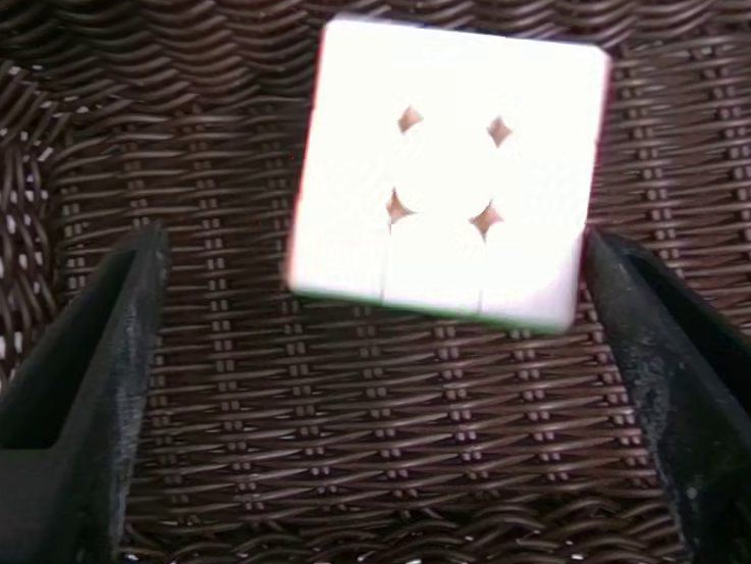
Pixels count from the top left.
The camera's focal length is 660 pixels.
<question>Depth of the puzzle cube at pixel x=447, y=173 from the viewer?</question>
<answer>Its depth is about 14.1 centimeters.</answer>
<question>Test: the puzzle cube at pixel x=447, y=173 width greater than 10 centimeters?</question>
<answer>no</answer>
